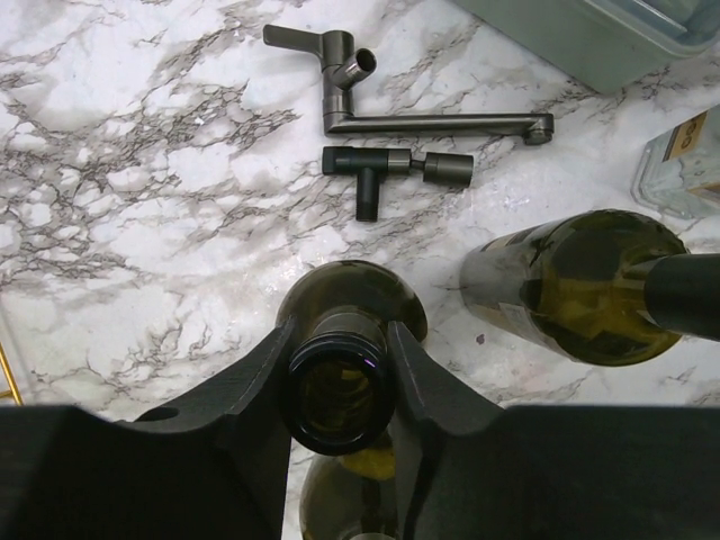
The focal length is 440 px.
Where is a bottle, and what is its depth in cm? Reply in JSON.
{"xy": [603, 287], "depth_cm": 17.6}
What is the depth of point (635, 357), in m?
0.189
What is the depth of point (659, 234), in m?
0.186
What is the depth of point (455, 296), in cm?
39.0
